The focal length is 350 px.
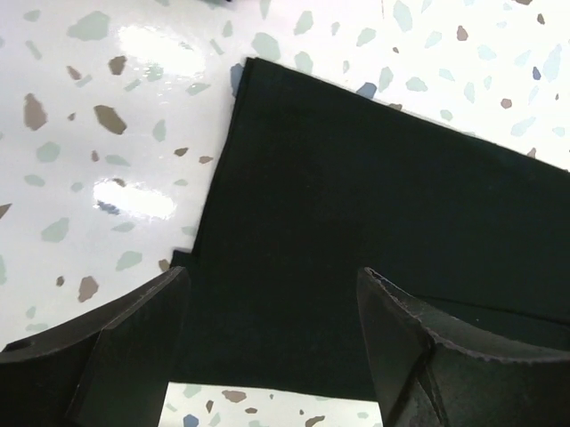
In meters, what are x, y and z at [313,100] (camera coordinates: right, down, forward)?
(0.016, -0.079, 0.237)

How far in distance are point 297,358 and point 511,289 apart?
0.203 m

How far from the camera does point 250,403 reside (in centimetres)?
29.3

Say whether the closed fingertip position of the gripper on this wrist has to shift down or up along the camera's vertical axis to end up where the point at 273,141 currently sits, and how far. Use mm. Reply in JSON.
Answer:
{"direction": "up", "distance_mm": 76}

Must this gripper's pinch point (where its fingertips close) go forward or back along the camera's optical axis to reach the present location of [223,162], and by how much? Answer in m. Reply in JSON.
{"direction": "forward", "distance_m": 0.088}

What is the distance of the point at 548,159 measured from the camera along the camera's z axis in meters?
0.288

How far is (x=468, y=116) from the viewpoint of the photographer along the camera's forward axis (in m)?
0.263

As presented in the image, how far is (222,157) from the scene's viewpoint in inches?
9.27

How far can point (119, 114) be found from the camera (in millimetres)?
217

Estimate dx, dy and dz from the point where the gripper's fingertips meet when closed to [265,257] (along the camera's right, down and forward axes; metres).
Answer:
(-0.010, 0.006, 0.111)

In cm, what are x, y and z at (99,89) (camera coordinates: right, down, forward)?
(-11.7, -7.8, 21.1)

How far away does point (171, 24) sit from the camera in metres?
0.209

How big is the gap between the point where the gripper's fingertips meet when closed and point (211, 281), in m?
0.121

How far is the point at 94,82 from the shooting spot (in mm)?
209

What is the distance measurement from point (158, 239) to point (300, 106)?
135 mm

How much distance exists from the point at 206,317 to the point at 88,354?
196 mm

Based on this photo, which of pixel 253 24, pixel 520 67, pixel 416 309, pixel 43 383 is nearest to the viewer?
pixel 43 383

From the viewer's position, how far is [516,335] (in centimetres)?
32.8

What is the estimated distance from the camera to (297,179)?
0.815 ft

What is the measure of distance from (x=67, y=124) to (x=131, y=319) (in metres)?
0.175

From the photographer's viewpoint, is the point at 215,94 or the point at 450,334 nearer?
the point at 450,334

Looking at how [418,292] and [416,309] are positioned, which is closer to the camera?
[416,309]

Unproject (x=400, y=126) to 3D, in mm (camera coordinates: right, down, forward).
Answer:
(80, -66, 253)

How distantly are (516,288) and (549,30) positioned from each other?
21.3 centimetres

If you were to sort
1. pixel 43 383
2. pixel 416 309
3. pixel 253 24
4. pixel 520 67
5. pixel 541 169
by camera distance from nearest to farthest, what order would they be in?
pixel 43 383
pixel 416 309
pixel 253 24
pixel 520 67
pixel 541 169

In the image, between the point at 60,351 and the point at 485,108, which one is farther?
the point at 485,108

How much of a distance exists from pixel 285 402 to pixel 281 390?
1.6 cm
